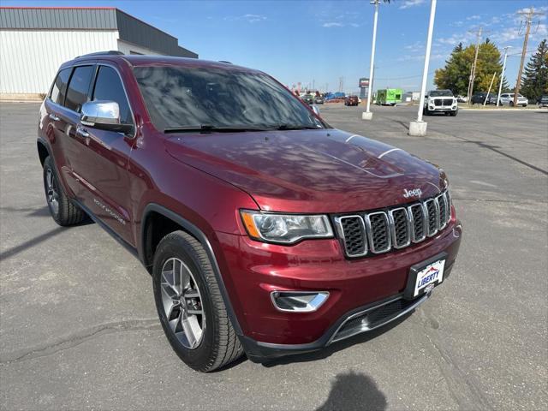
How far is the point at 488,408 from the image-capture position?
2.18 meters

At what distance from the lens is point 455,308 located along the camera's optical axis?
320 cm

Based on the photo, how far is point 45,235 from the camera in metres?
4.56

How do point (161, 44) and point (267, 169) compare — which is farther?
point (161, 44)

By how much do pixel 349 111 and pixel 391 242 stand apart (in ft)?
113

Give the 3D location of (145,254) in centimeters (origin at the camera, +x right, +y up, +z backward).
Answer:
(-86, -33, -271)

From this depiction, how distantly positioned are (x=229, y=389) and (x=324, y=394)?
1.75 feet

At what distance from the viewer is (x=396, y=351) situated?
2.64 meters

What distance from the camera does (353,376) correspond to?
2.41 m

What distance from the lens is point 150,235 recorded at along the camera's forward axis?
2.65m

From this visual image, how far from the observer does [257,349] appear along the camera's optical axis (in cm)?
198

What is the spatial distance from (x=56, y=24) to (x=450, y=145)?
32.6 meters

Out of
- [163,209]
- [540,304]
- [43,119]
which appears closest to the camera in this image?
[163,209]

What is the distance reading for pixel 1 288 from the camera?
334cm

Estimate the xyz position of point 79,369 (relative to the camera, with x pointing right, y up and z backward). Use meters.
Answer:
(-1.17, -0.98, -2.42)

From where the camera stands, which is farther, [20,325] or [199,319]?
[20,325]

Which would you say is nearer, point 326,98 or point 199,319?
point 199,319

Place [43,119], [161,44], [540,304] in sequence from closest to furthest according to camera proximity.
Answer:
1. [540,304]
2. [43,119]
3. [161,44]

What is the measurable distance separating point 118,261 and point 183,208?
81.7 inches

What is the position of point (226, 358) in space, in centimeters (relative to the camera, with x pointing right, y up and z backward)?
(-26, -84, -221)

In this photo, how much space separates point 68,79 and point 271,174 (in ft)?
11.2

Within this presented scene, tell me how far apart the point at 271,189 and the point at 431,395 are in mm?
1496

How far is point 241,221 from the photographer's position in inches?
74.8
